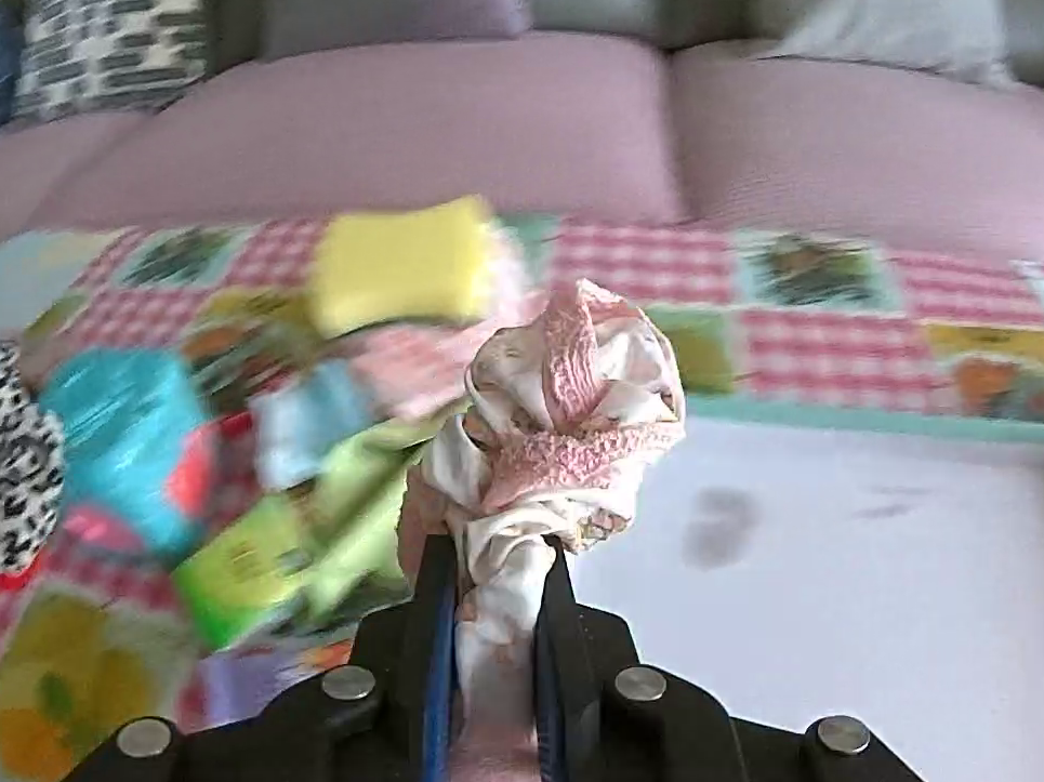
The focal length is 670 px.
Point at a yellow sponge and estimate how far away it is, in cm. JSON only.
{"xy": [401, 260], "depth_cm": 34.9}
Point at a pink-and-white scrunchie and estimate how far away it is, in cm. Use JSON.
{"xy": [568, 429], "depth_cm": 11.8}
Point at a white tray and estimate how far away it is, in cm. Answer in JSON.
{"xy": [904, 570], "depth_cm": 24.2}
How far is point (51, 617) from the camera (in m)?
0.281
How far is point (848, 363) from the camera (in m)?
0.341
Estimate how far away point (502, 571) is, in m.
0.106
